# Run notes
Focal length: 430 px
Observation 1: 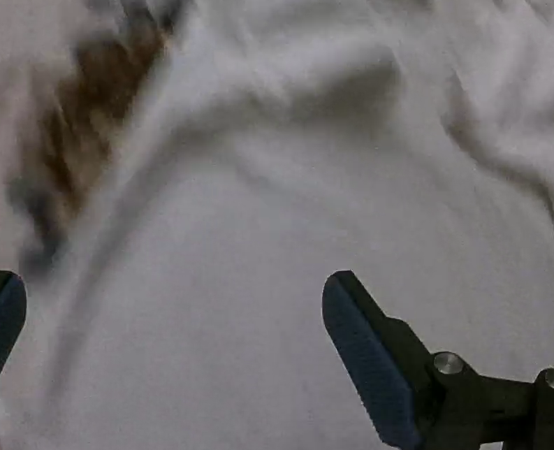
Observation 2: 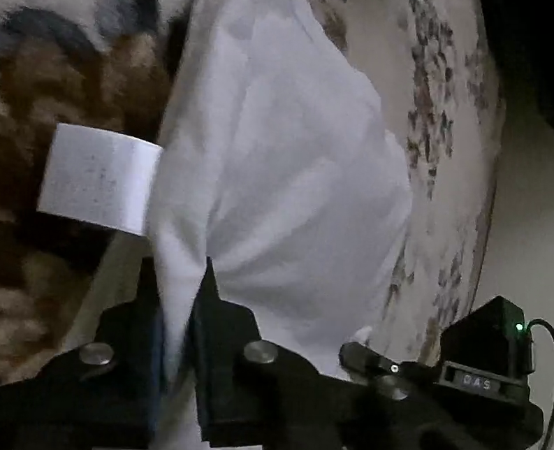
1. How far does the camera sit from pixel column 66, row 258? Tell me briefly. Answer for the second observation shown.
Maybe 11.9cm.
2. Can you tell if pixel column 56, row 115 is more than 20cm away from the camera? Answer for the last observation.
No
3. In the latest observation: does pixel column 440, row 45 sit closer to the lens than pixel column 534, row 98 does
Yes
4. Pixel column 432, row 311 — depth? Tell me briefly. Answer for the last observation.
58.6cm.
